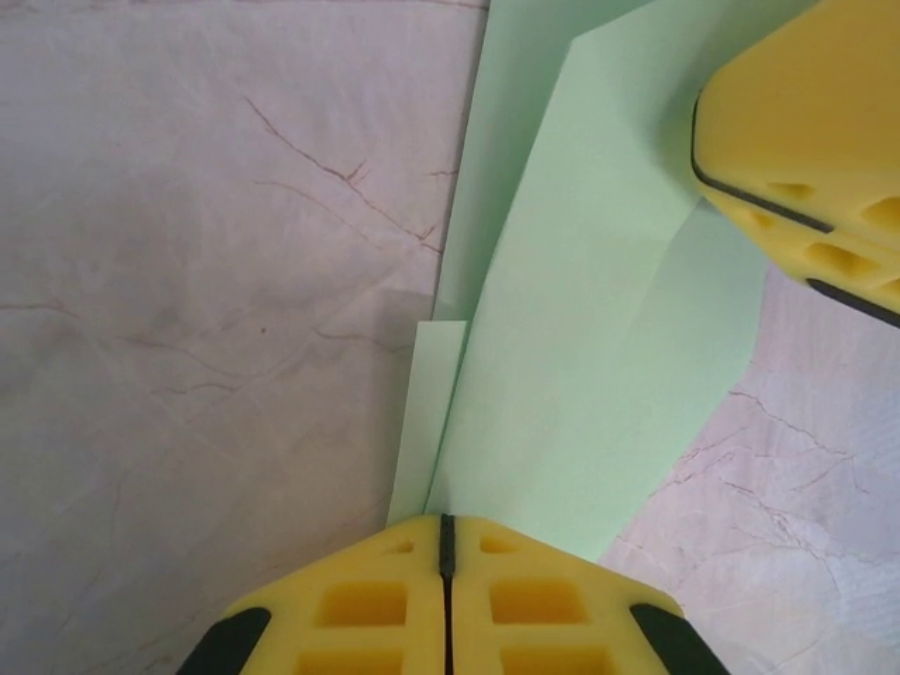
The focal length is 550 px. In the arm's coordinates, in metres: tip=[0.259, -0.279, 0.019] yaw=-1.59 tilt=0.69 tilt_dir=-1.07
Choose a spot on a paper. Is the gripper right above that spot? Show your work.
Paper: at (591, 324)
Spot straight below the gripper: (436, 540)
Error right in the image: about 0.033 m
Error up in the image: about 0.036 m
Image right, in the arm's axes = (cos(yaw), sin(yaw)) = (cos(-1.59), sin(-1.59)) = (-0.019, -1.000)
Image up, in the arm's axes = (-sin(yaw), cos(yaw)) = (1.000, -0.019)
Move = error right * image right + error up * image up = 0.033 * (-0.019, -1.000) + 0.036 * (1.000, -0.019) = (0.035, -0.034) m
New position = tip + move = (0.259, -0.279) + (0.035, -0.034) = (0.294, -0.313) m
Distance to move = sqrt(0.035^2 + (-0.034)^2) = 0.049 m
Lined up (within 0.02 m)? 0.049 >= 0.02, so no
